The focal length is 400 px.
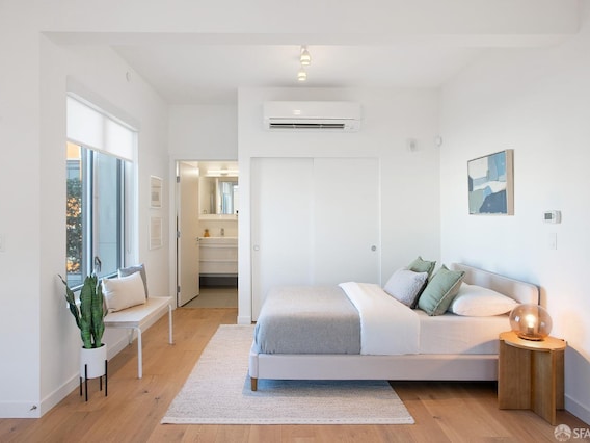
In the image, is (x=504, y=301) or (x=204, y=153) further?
(x=204, y=153)

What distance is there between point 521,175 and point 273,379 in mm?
2444

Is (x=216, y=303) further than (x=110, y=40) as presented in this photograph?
Yes

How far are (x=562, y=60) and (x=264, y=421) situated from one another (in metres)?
3.03

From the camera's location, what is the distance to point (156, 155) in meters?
4.83

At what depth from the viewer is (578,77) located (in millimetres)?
2552

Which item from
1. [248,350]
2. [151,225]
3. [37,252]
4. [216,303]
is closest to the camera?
[37,252]

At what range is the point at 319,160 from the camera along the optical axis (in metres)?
4.73

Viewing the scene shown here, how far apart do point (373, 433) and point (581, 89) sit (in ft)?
8.09

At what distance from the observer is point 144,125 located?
14.4 feet

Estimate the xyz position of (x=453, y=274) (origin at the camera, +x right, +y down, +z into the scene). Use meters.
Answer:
(1.22, 0.41, 3.11)

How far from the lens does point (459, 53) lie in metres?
3.70

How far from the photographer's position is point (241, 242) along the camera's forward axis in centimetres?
467

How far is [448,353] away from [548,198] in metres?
1.29

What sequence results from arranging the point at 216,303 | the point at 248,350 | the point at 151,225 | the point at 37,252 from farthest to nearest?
the point at 216,303 > the point at 151,225 > the point at 248,350 > the point at 37,252

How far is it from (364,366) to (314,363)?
0.35 m

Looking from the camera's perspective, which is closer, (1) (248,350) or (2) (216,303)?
(1) (248,350)

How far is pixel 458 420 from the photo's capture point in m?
2.52

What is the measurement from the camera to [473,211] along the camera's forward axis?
3864 mm

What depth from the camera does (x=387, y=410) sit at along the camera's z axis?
2.63 metres

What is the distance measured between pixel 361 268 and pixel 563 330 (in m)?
2.31

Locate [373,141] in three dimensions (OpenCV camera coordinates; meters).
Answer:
(0.91, -0.93, 4.69)

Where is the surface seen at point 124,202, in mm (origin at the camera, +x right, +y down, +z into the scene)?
(-1759, -197, 4111)
